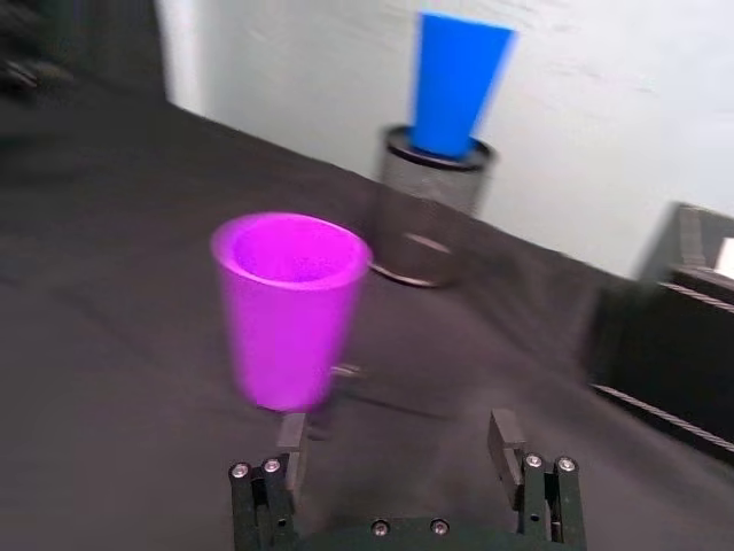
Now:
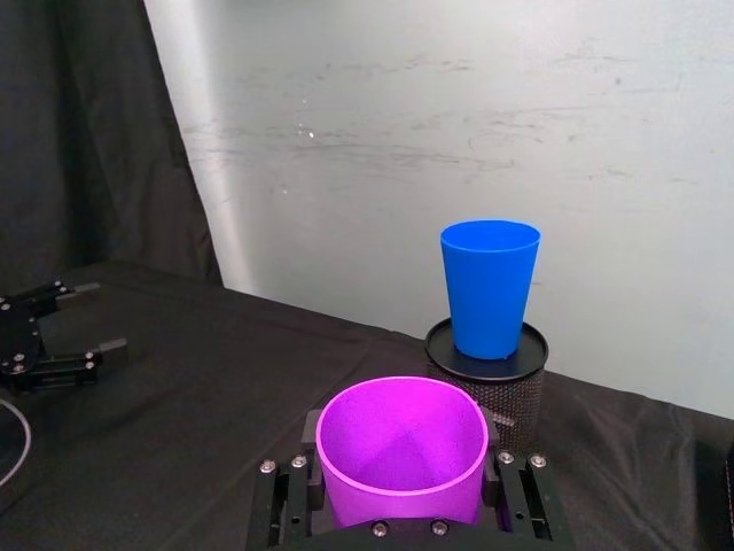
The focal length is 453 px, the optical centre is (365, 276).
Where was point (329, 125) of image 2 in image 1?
out of view
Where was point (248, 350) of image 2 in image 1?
[197, 157]
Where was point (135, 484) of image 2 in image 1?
[63, 228]
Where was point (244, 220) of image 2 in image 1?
[208, 65]
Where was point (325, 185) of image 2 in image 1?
[302, 38]
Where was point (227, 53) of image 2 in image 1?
out of view
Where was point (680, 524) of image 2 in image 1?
[569, 331]
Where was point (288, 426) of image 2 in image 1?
[229, 216]
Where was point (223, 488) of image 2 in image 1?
[155, 245]
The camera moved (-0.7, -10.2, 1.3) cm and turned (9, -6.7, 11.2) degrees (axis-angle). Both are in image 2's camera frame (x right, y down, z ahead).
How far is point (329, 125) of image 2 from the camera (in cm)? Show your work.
Same point in image 1: out of view, so can't triangulate
Depth ~ 79.7 cm
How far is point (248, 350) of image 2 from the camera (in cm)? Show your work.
Same point in image 1: (197, 157)
Lens distortion: small
Without the rotation = (197, 157) rotated by (-9, 6.7, -11.2) degrees = (246, 261)
Disparity in y = 261 - 350 = -89 px
Pixels from centre = 261 - 276 = -15 px
Depth = (focal length * move down - pixels from centre * move ahead) / disparity = (453 * (-10.2) - (-15) * 1.3) / (-89) = (-4620.6 - (-19.5)) / (-89) = -4601.1 / (-89) = 51.7 cm
